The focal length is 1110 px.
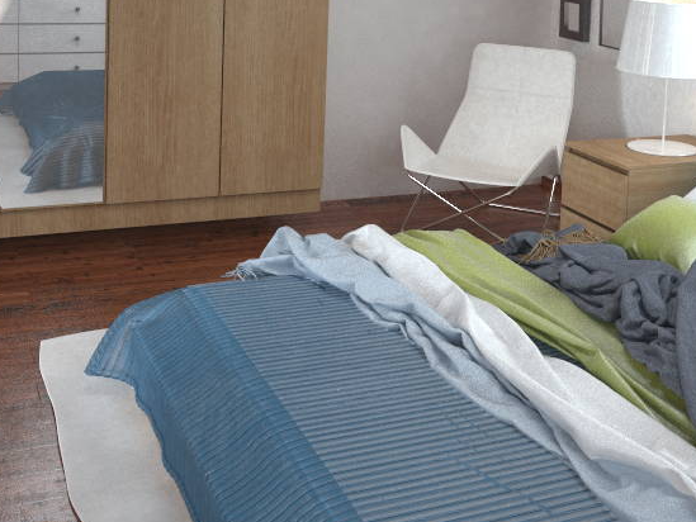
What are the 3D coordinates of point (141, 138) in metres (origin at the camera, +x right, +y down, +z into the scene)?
(-0.80, -0.47, 4.39)

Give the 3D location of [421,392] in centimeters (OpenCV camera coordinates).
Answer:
(17, 30, 270)

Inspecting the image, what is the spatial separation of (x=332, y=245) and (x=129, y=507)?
3.37ft

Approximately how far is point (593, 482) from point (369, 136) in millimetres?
3299

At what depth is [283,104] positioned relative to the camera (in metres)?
4.55

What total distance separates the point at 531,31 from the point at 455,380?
323 cm

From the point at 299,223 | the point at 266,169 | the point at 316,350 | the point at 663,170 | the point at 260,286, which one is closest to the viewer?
the point at 316,350

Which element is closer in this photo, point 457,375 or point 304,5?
point 457,375

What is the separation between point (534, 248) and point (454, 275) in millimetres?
374

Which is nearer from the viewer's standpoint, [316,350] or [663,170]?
[316,350]

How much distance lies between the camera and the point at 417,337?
291 cm

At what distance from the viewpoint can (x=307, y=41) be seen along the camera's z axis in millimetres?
4496

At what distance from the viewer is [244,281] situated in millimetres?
3392

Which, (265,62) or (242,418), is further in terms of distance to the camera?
(265,62)

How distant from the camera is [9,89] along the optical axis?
4.17 meters

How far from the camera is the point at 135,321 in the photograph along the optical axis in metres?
3.31

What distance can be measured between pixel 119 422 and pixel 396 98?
261 centimetres

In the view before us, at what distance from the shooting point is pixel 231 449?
8.42 ft

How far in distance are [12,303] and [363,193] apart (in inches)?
75.3

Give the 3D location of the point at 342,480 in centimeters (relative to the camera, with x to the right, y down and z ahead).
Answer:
(0, 42, 232)

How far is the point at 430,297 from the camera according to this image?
3191 mm

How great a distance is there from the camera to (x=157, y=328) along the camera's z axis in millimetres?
3220

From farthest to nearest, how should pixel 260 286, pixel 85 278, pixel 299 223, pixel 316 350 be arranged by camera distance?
1. pixel 299 223
2. pixel 85 278
3. pixel 260 286
4. pixel 316 350
